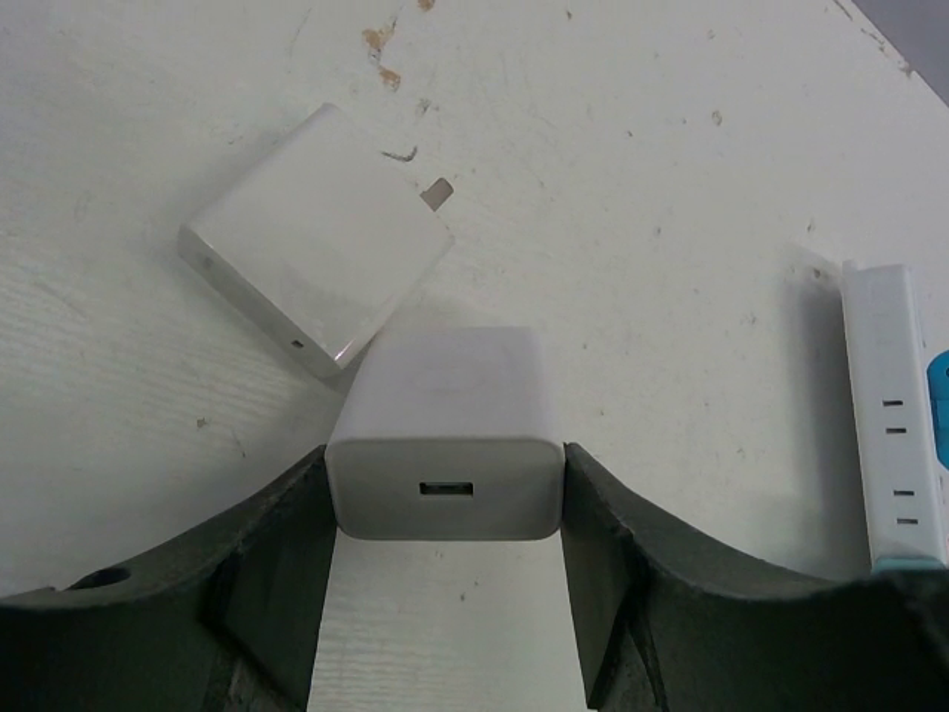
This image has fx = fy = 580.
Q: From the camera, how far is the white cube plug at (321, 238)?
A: 15.6 cm
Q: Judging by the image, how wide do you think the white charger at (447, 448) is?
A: 4.9 cm
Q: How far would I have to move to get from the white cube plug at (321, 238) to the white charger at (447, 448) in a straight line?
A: 7.0 cm
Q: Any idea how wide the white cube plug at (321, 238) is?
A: 5.1 cm
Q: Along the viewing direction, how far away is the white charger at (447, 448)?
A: 12.6 cm
